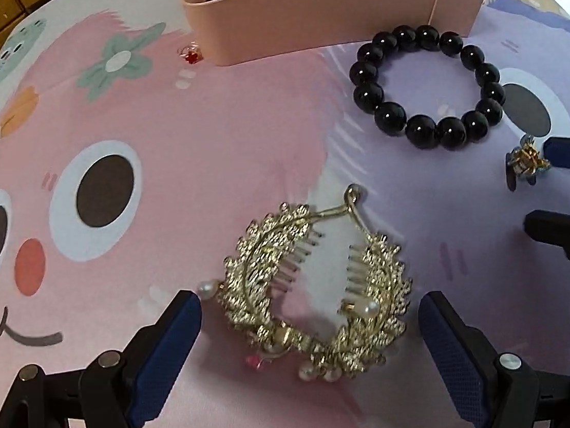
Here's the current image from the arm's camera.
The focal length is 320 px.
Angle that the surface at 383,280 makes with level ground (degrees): 9
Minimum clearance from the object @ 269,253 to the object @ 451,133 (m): 0.03
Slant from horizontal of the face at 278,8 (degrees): 89
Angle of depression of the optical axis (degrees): 70
